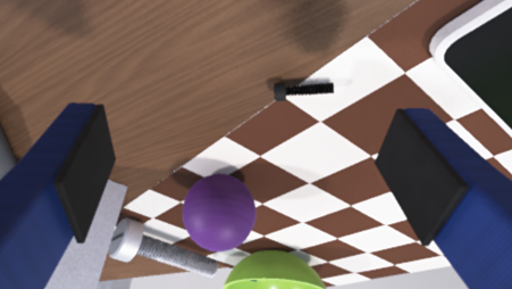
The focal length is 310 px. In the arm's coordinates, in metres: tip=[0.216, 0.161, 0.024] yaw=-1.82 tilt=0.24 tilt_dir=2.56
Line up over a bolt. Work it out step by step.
Bolt: pixel (302, 89)
Where the gripper would land: (250, 39)
Error right in the picture ≈ 0.023 m
Error up in the picture ≈ -0.019 m
Picture right, in the arm's axes = (cos(yaw), sin(yaw)) = (cos(-1.82), sin(-1.82)) = (-0.247, -0.969)
Picture up, in the arm's axes = (-sin(yaw), cos(yaw)) = (0.969, -0.247)
Move = error right · picture right + error up · picture up = 0.023 · (-0.247, -0.969) + (-0.019) · (0.969, -0.247) = (-0.024, -0.018) m
Target = tip + move = (0.216, 0.161) + (-0.024, -0.018) = (0.192, 0.143) m
Distance to move = √((-0.024)² + (-0.018)²) = 0.030 m
Lined up to begin with (within 0.02 m)? 0.030 ≥ 0.02, so no
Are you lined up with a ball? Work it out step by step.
Ball: pixel (219, 213)
Where the gripper would land: (250, 39)
Error right in the picture ≈ -0.007 m
Error up in the picture ≈ -0.086 m
Picture right, in the arm's axes = (cos(yaw), sin(yaw)) = (cos(-1.82), sin(-1.82)) = (-0.247, -0.969)
Picture up, in the arm's axes = (-sin(yaw), cos(yaw)) = (0.969, -0.247)
Move = error right · picture right + error up · picture up = -0.007 · (-0.247, -0.969) + (-0.086) · (0.969, -0.247) = (-0.082, 0.028) m
Target = tip + move = (0.216, 0.161) + (-0.082, 0.028) = (0.134, 0.189) m
Distance to move = √((-0.082)² + 0.028²) = 0.087 m
Lined up (within 0.02 m)? 0.087 ≥ 0.02, so no
